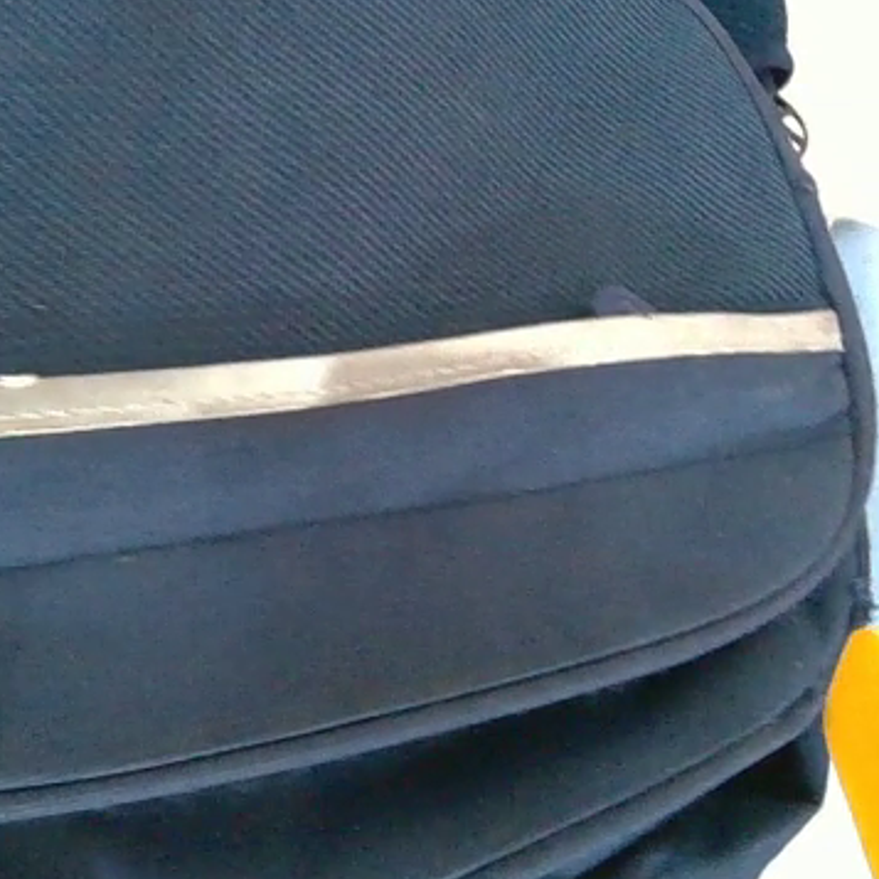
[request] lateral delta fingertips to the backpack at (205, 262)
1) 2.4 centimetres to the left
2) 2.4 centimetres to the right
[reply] 1
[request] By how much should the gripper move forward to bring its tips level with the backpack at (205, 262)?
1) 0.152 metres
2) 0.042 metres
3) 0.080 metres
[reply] 3
